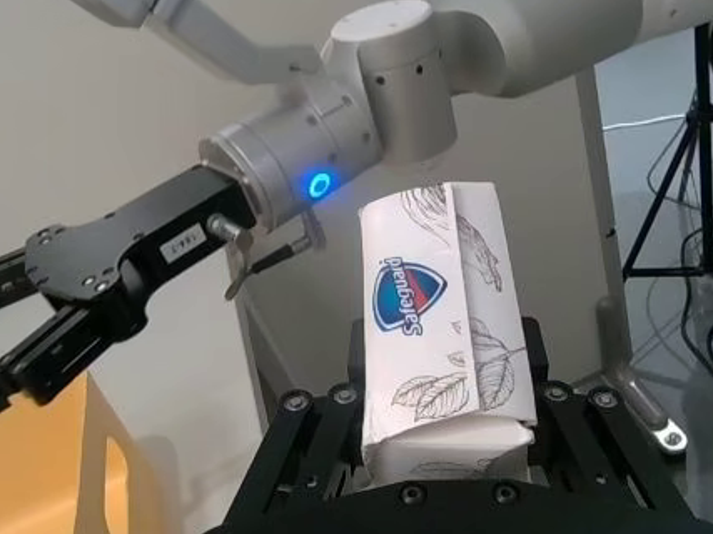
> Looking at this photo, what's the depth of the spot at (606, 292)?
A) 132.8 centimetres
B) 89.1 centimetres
A) 132.8 centimetres
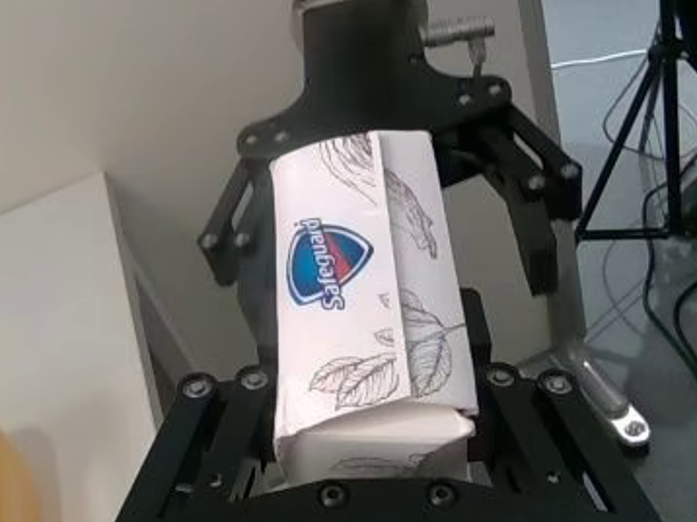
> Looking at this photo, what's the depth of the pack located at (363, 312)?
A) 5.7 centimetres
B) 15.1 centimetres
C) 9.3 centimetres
B) 15.1 centimetres
